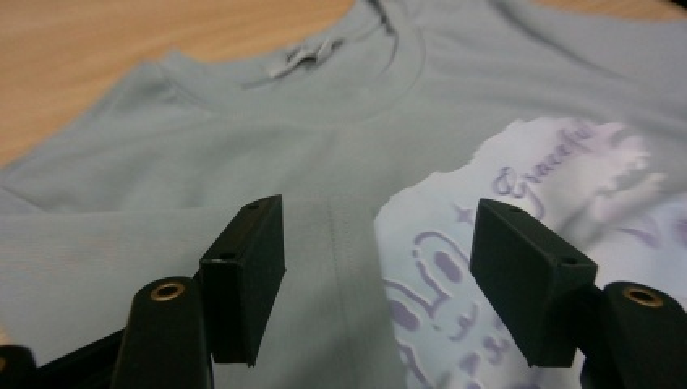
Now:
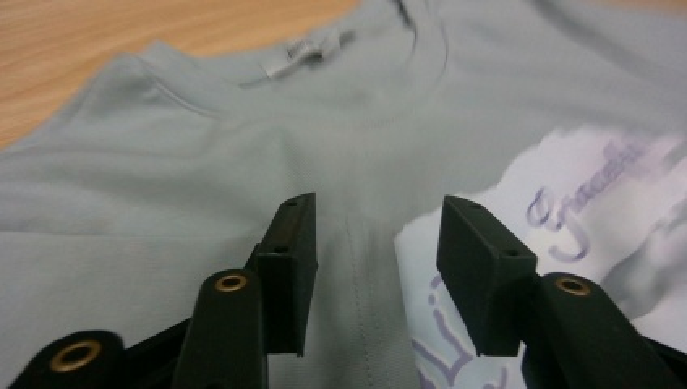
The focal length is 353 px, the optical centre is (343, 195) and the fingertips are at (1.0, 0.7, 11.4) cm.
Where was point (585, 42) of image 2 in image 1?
[545, 45]
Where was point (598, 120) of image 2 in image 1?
[553, 110]
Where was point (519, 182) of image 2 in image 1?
[486, 162]
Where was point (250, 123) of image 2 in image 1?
[253, 118]
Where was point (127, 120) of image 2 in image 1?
[149, 116]
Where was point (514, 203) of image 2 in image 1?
[482, 178]
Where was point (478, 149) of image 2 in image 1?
[451, 136]
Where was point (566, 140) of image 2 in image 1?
[526, 128]
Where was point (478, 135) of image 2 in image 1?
[451, 125]
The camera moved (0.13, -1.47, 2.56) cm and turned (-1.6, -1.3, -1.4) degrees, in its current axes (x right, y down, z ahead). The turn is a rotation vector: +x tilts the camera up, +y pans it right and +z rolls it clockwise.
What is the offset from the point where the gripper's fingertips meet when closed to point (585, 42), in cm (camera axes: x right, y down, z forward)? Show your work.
Same point in image 1: (545, 45)
Lens distortion: small
Corrected for the turn = (545, 45) rotated by (1.6, 1.3, 1.4) degrees = (562, 36)
Parallax in x = 562 - 585 = -23 px
Pixels from centre = 562 - 343 = 219 px
Depth = (focal length * move right - pixels from centre * move ahead) / parallax = (353 * 0.13 - 219 * 2.56) / (-23) = (45.89 - 560.64) / (-23) = -514.75 / (-23) = 22.4 cm
Right of the camera ≈ 15.6 cm
Down from the camera ≈ -9.8 cm
From the fingertips = (right, down, depth) - fingertips = (15.6, -9.8, 22.4) - (1.0, 0.7, 11.4) = (14.6, -10.5, 11.0) cm
If I closed now, would that point be between the fingertips? no
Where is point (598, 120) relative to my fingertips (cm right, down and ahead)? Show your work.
Same point in image 1: (553, 110)
Lens distortion: small
Corrected for the turn = (553, 110) rotated by (1.6, 1.3, 1.4) degrees = (568, 104)
Parallax in x = 568 - 598 = -30 px
Pixels from centre = 568 - 343 = 225 px
Depth = (focal length * move right - pixels from centre * move ahead) / parallax = (353 * 0.13 - 225 * 2.56) / (-30) = (45.89 - 576) / (-30) = -530.11 / (-30) = 17.7 cm
Right of the camera = (x - centre x) * depth / focal length = (598 - 343) * 17.7 / 353 = 12.8 cm
Down from the camera = (y - centre y) * depth / focal length = (120 - 195) * 17.7 / 353 = -3.8 cm
From the fingertips = (right, down, depth) - fingertips = (12.8, -3.8, 17.7) - (1.0, 0.7, 11.4) = (11.8, -4.5, 6.3) cm
If I closed now, would that point be between the fingertips? no
